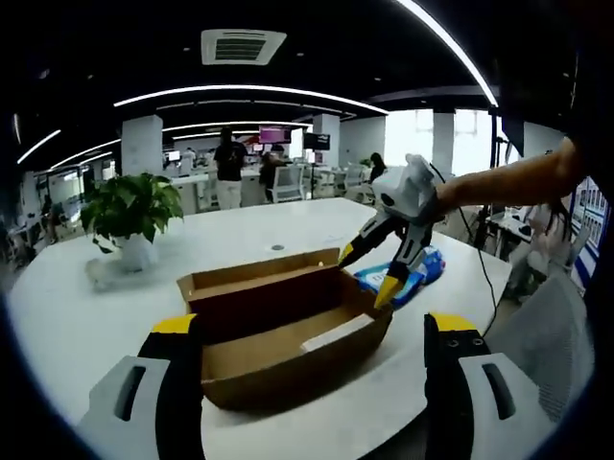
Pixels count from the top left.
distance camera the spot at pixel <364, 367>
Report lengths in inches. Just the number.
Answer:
10.1
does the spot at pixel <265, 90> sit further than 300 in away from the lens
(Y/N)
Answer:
N.
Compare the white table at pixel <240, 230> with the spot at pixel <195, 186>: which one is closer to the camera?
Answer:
white table at pixel <240, 230>
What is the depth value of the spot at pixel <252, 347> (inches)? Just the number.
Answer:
11.3
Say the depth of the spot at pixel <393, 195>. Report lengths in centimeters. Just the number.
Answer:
23.4
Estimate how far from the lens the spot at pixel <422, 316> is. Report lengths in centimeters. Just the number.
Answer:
35.4
